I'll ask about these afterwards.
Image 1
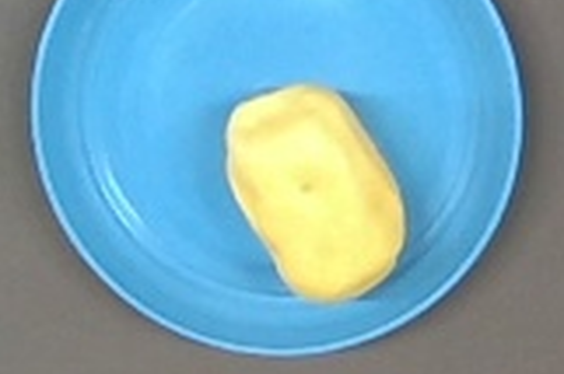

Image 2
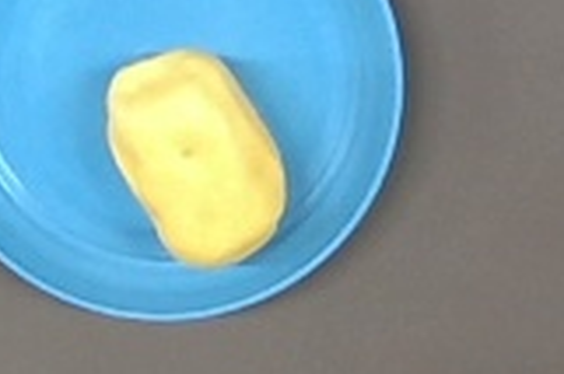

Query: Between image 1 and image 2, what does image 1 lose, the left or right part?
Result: right
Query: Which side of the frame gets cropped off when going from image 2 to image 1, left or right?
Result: right
